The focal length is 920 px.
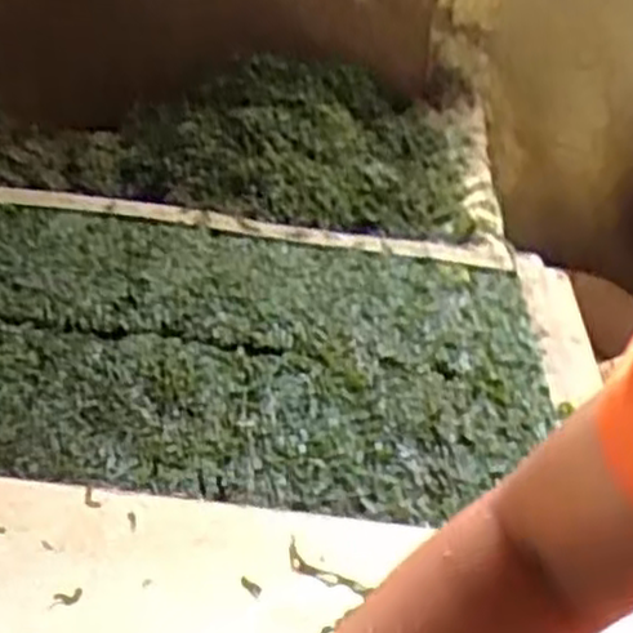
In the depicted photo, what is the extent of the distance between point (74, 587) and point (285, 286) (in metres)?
0.435

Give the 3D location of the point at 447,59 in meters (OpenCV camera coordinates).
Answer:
(0.226, -0.441, 1.651)

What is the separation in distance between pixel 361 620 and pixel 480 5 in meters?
1.410

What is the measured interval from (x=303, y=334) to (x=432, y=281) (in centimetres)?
20.5

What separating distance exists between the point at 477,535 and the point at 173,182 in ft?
3.200

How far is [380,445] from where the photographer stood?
78.7cm

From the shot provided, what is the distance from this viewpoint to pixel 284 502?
2.400ft

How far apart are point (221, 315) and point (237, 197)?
13.30 inches

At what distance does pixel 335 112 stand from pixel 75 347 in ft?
2.235

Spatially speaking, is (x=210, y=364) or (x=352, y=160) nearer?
(x=210, y=364)

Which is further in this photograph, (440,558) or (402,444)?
(402,444)

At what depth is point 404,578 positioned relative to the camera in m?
0.398

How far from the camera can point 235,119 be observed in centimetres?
132.5

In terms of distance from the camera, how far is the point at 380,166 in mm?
1378

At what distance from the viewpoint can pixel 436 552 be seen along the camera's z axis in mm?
400

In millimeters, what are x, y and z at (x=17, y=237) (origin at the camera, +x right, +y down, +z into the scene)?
(-313, -82, 966)

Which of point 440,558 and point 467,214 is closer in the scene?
point 440,558

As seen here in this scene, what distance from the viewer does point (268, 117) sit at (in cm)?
133.2

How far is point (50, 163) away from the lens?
1320 mm

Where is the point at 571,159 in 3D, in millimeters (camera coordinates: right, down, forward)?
(466, -284, 1735)

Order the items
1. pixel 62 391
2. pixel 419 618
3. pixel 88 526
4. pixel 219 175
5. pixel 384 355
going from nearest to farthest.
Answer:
pixel 419 618 → pixel 88 526 → pixel 62 391 → pixel 384 355 → pixel 219 175

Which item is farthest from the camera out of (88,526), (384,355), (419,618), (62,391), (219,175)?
(219,175)

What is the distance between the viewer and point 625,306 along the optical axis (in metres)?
1.850
